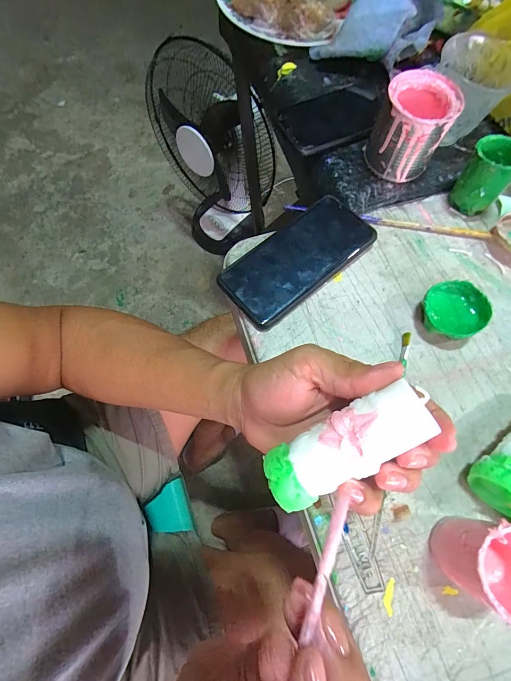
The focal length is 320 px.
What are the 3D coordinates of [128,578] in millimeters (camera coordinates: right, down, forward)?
(-125, 234, 314)

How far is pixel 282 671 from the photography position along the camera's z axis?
0.409ft

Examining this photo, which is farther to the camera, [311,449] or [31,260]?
[31,260]

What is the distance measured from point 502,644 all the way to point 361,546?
106 mm

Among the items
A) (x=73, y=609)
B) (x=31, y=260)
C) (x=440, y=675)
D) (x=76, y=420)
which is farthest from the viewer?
(x=31, y=260)

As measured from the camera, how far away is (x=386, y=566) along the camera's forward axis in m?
0.24

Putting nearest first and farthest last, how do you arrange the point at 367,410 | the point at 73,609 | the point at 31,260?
the point at 367,410 → the point at 73,609 → the point at 31,260

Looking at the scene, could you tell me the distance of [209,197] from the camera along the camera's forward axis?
1165 mm

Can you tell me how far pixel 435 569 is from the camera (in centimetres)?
23.6

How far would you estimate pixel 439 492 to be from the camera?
0.26m

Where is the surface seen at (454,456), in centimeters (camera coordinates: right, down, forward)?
(16.5, 9.6, 26.4)

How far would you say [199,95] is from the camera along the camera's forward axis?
2.764 ft

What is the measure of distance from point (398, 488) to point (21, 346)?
12.57 inches

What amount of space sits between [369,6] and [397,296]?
1.231 feet

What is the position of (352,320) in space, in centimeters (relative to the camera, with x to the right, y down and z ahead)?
(9.4, -1.9, 31.1)

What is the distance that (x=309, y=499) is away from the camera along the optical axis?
0.669ft

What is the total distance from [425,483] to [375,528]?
5.4 cm

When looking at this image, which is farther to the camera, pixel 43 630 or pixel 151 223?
pixel 151 223

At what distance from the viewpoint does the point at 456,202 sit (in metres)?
0.36

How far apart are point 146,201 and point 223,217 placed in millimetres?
419

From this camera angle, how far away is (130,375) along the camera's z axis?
0.30m

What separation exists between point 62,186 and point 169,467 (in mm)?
1497

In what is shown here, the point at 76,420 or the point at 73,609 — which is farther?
the point at 76,420
